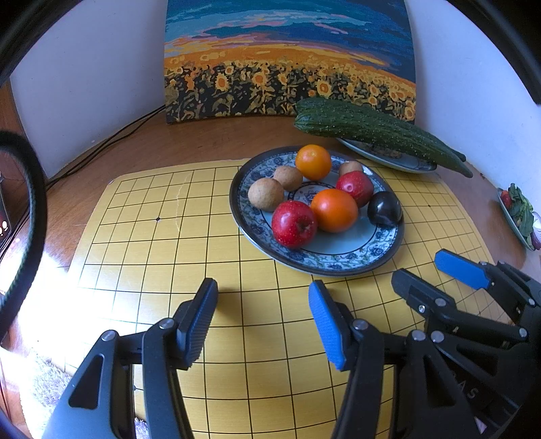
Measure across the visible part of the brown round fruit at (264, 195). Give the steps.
Actual span ≈ 2.5 cm
Edge pixels: (254, 206), (278, 181)
Apparent span = √((278 − 254)² + (206 − 181)²) = 35 px
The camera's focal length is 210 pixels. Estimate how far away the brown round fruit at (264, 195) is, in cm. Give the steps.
Distance from the camera = focal length × actual span ÷ apparent span = 210 × 2.5 ÷ 35 = 15.0 cm
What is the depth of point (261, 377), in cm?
9.3
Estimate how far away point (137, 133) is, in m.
0.30
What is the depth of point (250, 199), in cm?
15.4
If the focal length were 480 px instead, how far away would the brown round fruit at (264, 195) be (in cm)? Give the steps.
Distance from the camera = focal length × actual span ÷ apparent span = 480 × 2.5 ÷ 35 = 34.3 cm
